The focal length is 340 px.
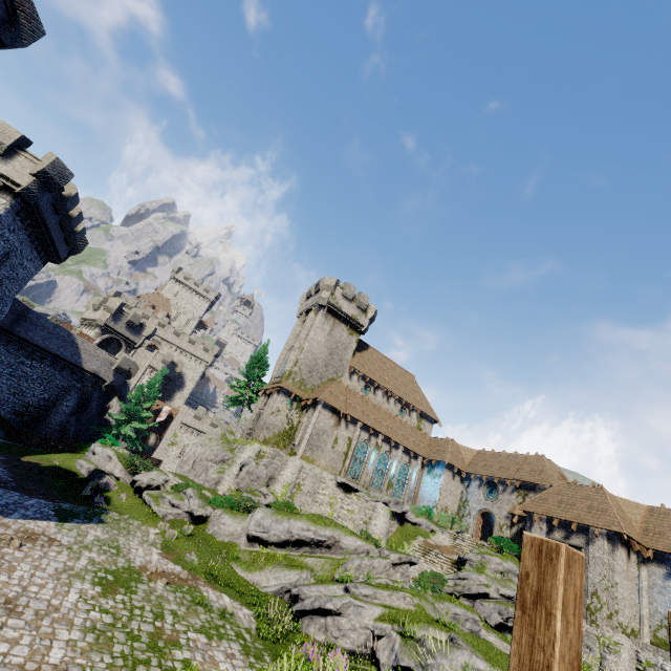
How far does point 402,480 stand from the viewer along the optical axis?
116ft

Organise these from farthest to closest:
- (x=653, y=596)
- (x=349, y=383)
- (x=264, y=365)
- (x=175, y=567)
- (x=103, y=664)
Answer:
(x=264, y=365), (x=349, y=383), (x=653, y=596), (x=175, y=567), (x=103, y=664)

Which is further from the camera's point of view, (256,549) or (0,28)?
(256,549)

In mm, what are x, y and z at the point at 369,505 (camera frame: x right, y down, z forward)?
(2926, 14631, 28812)

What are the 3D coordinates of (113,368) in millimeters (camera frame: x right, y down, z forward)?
(-24909, 3710, 37688)

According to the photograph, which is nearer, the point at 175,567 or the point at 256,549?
the point at 175,567

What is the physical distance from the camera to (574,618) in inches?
99.4

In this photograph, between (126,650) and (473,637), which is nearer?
(126,650)

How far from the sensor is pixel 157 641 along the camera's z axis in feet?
29.3

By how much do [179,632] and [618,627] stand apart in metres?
24.9

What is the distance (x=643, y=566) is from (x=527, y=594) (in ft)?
98.9

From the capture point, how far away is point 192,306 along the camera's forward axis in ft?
255

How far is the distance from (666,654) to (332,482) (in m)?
22.6

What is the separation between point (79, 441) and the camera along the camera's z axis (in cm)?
3434

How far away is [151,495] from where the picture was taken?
21.3 metres

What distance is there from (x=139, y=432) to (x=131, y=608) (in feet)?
163

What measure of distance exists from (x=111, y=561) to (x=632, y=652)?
91.8 ft

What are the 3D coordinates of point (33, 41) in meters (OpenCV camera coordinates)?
(-12.12, -11.79, 13.45)

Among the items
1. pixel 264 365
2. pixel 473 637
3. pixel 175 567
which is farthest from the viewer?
pixel 264 365

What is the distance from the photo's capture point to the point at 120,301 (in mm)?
41500

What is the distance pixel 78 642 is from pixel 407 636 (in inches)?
399

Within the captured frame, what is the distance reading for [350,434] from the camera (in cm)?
3375

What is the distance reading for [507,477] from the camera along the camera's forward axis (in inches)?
1267
